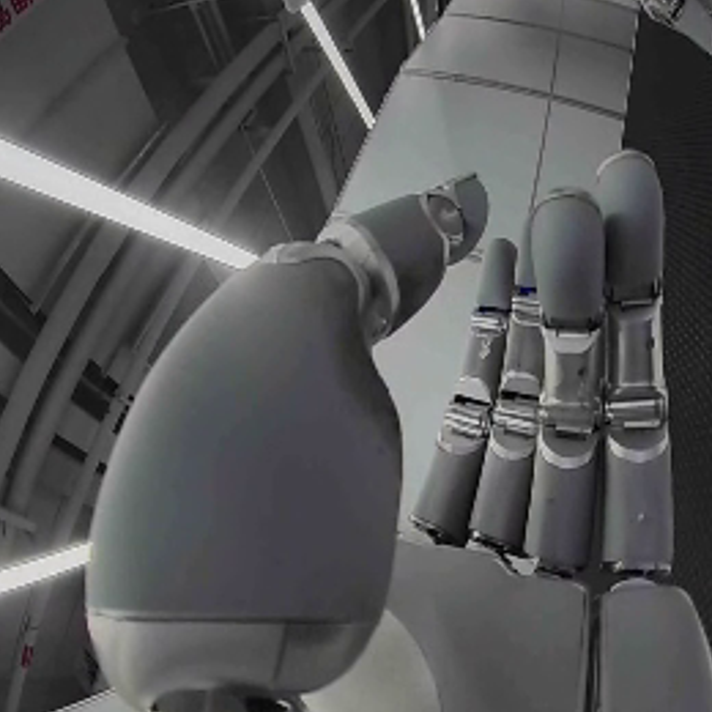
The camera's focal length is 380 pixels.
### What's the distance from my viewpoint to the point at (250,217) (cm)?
256.1 centimeters

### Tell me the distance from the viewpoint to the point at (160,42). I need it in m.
1.843 meters

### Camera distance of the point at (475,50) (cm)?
172.0 centimeters

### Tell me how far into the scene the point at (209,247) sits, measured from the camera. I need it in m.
1.650 meters

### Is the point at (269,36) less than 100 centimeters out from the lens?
no

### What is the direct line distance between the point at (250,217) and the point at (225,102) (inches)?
27.6 inches

